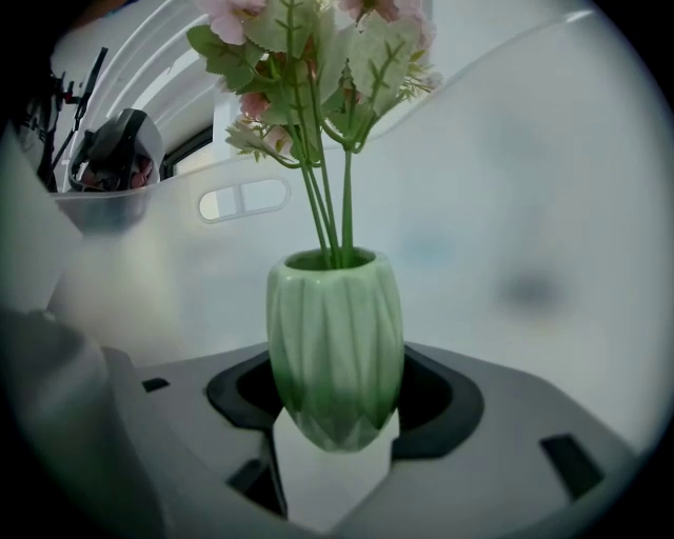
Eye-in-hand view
### Range to the spot at pixel (x=226, y=217) in centimetres?
64.0 cm.

### Depth to the spot at pixel (x=409, y=213), please. Report lengths in centimetres.
59.9 cm.

### If I'm looking through this camera, how far away is the spot at pixel (x=371, y=191) in centimetres?
59.2 cm.

